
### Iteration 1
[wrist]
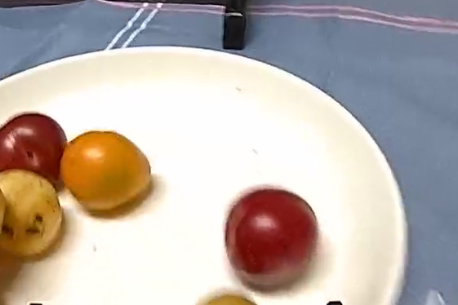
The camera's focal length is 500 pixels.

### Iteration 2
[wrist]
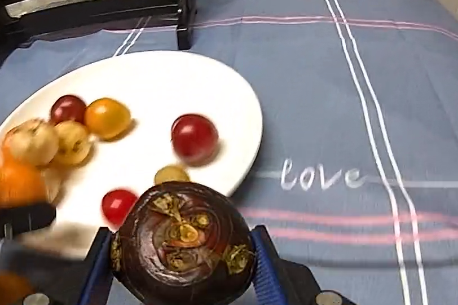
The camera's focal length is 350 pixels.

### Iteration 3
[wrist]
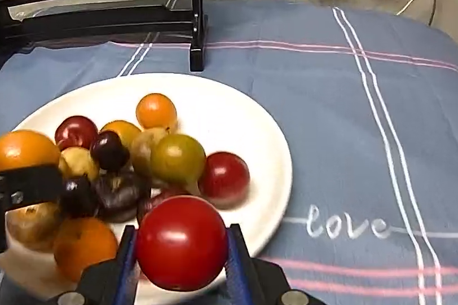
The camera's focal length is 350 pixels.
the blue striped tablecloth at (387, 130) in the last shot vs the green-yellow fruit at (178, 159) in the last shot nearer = green-yellow fruit
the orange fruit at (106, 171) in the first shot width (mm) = 44
